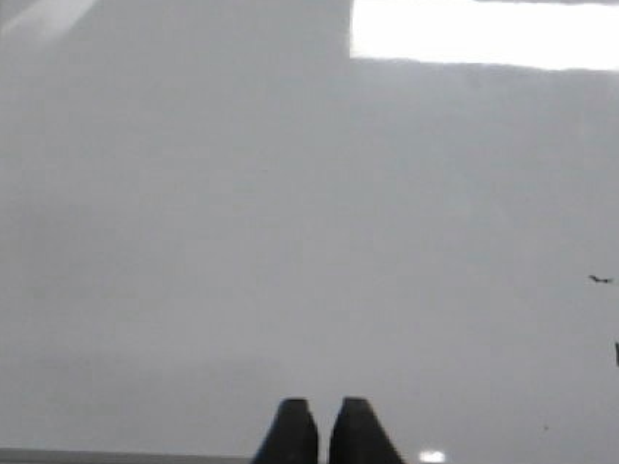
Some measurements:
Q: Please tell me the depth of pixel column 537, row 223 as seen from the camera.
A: 23.4 cm.
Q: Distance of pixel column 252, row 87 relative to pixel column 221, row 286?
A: 7.4 cm.
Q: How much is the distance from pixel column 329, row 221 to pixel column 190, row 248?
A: 4.4 cm.
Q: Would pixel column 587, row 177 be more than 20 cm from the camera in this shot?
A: Yes.
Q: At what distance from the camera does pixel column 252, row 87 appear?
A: 24.9 cm.
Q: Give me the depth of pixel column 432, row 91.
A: 25.4 cm.
